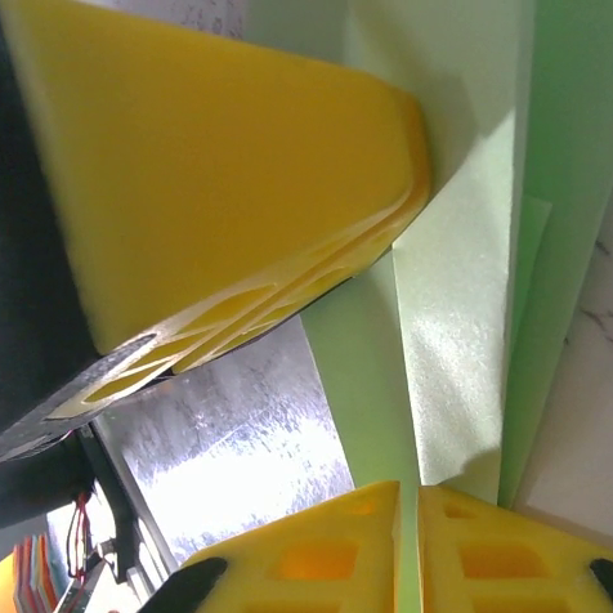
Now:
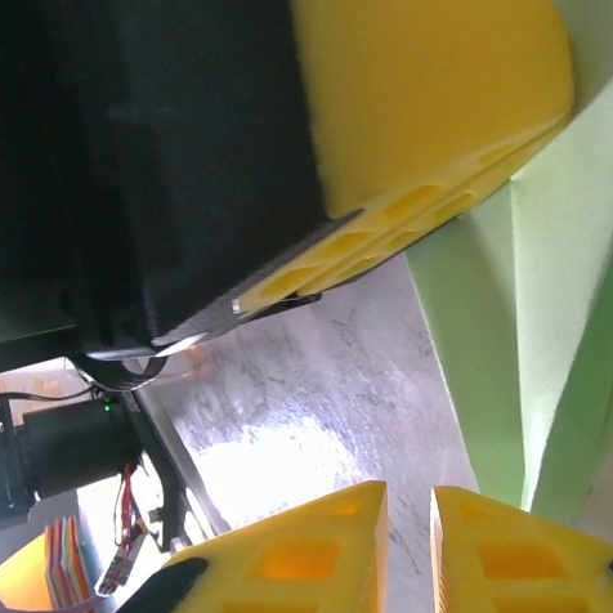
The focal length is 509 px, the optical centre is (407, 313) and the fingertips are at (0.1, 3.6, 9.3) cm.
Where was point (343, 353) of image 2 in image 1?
[262, 403]
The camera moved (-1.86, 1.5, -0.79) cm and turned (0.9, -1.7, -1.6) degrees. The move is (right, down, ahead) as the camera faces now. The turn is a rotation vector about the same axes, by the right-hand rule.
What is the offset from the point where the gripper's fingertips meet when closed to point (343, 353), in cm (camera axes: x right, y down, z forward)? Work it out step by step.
In image 1: (262, 403)
Lens distortion: small
Without the rotation = (262, 403) rotated by (-0.9, 1.7, 1.6) degrees = (275, 407)
Parallax in x = 275 − 343 = -68 px
Pixels from centre = 275 − 407 = -132 px
Depth = (focal length × move right − pixels from centre × move ahead) / parallax = (509 × (-1.86) − (-132) × (-0.79)) / (-68) = (-946.74 − 104.28) / (-68) = -1051.02 / (-68) = 15.5 cm
Right of the camera = (x − centre x) × depth / focal length = (343 − 407) × 15.5 / 509 = -1.9 cm
Down from the camera = (y − centre y) × depth / focal length = (353 − 313) × 15.5 / 509 = 1.2 cm
Offset = (right, down, depth) − fingertips = (-1.9, 1.2, 15.5) − (0.1, 3.6, 9.3) = (-2.0, -2.4, 6.2) cm
Would closing now pinch that exact spot? no
